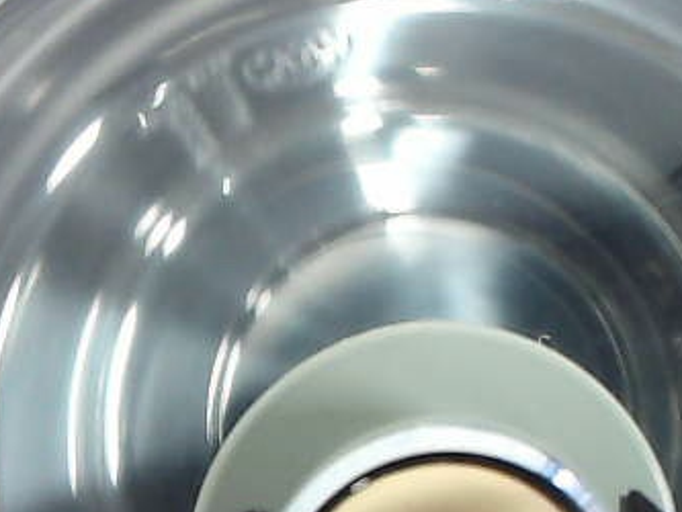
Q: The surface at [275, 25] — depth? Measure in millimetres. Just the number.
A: 200
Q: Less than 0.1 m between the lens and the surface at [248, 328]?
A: no
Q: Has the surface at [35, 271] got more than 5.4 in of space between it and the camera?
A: yes
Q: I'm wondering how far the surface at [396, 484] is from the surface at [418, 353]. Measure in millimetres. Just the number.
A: 27
